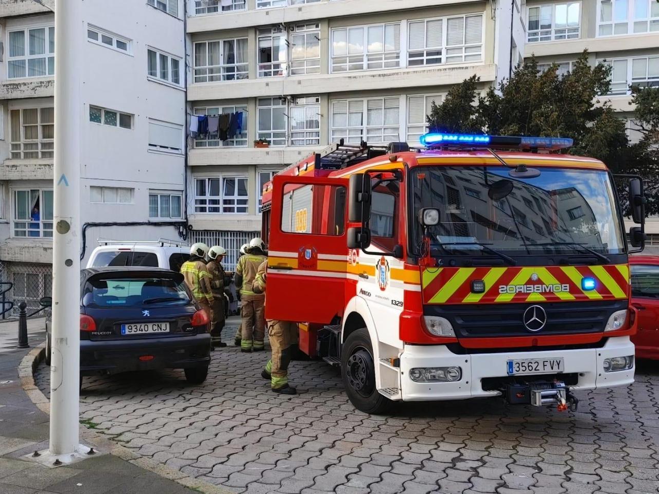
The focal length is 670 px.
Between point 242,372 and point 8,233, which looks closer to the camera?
point 242,372

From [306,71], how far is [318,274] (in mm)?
21851

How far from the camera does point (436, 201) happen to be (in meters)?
5.91

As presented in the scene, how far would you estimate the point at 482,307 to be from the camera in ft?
18.6

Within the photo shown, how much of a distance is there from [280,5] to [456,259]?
2489 cm

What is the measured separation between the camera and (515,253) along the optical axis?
5.78 meters

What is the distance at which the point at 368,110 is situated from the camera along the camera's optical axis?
2651cm

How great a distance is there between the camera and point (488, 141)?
648 centimetres

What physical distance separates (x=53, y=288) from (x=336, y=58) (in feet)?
77.5

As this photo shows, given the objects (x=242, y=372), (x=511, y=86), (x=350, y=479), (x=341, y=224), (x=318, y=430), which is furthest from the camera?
(x=511, y=86)

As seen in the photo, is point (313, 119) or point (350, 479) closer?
point (350, 479)

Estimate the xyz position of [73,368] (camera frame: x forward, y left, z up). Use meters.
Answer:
(5.08, 1.94, -0.92)

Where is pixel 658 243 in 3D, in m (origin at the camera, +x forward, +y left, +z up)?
(29.81, -14.67, 0.17)

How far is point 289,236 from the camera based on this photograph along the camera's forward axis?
24.6 ft

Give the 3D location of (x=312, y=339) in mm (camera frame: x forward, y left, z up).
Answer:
(7993, 199, -1102)

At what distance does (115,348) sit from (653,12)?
30.5 meters

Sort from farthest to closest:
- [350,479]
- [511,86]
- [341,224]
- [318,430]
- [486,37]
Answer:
[486,37], [511,86], [341,224], [318,430], [350,479]

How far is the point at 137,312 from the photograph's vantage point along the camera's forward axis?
7624mm

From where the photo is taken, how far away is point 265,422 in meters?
6.51

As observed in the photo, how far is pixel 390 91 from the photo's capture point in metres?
25.9

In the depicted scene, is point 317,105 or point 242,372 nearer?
point 242,372

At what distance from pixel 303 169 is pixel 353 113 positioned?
58.9ft

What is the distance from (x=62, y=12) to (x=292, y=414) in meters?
4.25
